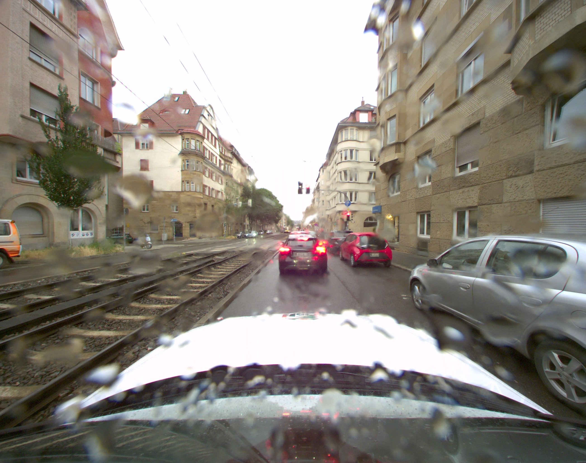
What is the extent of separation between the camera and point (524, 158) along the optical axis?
6566 millimetres

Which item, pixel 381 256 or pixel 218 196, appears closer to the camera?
pixel 381 256

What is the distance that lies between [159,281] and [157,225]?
3309cm

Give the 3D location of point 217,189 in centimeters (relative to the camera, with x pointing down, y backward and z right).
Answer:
(-803, -4391, -1593)

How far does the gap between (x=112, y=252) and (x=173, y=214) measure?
2265cm

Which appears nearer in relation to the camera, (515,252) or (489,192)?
(515,252)

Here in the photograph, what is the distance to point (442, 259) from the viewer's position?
12.8 feet

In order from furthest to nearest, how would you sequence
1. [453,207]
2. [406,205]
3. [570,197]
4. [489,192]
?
[406,205], [453,207], [489,192], [570,197]

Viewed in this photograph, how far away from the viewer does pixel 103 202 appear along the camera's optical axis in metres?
18.2

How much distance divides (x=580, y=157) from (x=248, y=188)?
187 feet

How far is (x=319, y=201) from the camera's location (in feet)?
198

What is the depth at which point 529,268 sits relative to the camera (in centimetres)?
227

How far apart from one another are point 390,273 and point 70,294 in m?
9.02

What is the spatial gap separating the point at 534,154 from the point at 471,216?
4219 millimetres

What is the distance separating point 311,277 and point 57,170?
14110 mm

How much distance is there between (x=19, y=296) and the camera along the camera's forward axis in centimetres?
535

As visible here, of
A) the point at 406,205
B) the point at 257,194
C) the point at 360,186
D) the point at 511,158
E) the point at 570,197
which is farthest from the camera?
the point at 257,194

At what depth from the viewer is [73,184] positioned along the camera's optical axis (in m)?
12.0

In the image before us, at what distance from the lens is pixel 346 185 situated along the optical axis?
3390 cm

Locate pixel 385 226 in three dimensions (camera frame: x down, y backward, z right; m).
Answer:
(-0.30, -17.07, 6.90)

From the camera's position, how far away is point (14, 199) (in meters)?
12.5

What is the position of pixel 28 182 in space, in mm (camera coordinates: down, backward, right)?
(-2807, -13113, -16050)

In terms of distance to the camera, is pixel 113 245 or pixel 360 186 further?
pixel 360 186
